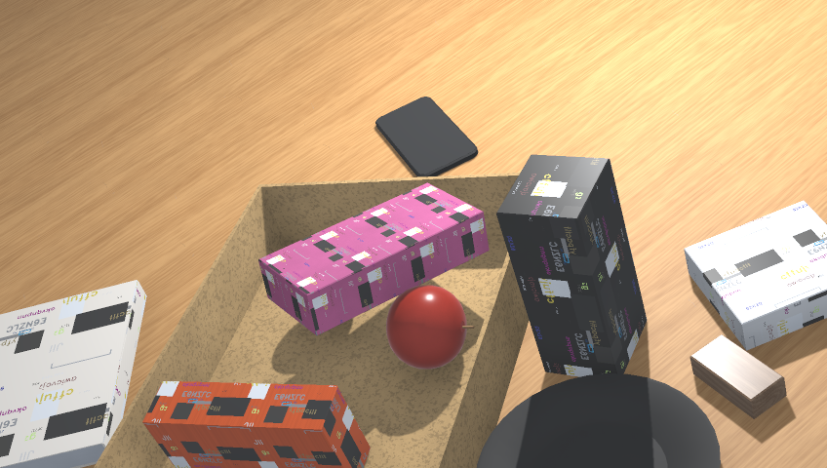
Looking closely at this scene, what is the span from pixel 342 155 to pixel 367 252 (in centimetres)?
35.7

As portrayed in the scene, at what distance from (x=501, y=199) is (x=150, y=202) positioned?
1.548 feet

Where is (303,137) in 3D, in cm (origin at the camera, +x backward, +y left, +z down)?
(-147.5, 12.9, -11.3)

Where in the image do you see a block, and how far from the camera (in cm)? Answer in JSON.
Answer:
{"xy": [738, 376], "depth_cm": 97.7}

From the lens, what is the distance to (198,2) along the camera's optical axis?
6.076 feet

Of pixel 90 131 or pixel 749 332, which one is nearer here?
pixel 749 332

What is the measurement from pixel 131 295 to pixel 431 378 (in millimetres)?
364

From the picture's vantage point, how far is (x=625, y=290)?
3.384ft

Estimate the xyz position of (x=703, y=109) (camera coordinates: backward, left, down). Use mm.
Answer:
(-1296, -300, -129)

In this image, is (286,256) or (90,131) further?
(90,131)

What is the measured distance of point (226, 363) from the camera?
1194 mm

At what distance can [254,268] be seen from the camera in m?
1.26

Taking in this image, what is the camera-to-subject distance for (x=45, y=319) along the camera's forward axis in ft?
4.26

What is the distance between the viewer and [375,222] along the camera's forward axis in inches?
44.41

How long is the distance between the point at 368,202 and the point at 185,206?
28.2cm

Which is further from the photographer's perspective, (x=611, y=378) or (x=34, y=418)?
(x=34, y=418)

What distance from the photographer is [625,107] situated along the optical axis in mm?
1338

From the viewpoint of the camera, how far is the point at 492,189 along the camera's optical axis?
119.2 cm

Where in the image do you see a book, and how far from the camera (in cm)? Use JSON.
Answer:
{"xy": [66, 376], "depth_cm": 121.3}
